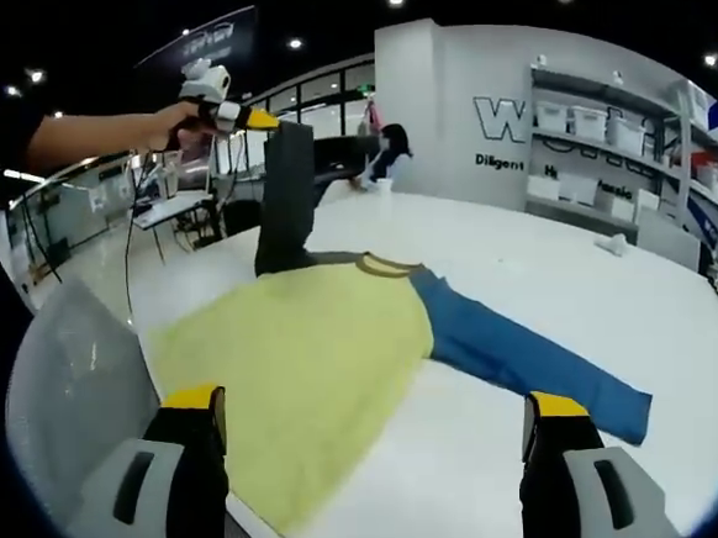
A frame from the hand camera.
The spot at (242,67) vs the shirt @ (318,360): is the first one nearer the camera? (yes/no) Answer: No.
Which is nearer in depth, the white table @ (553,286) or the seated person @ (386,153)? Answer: white table
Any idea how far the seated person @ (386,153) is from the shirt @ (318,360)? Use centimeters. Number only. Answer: 216.2
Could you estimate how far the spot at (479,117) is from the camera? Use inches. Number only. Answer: 84.3
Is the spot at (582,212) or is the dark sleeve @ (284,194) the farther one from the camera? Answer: spot at (582,212)
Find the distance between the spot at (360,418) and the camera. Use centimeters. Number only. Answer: 21.0
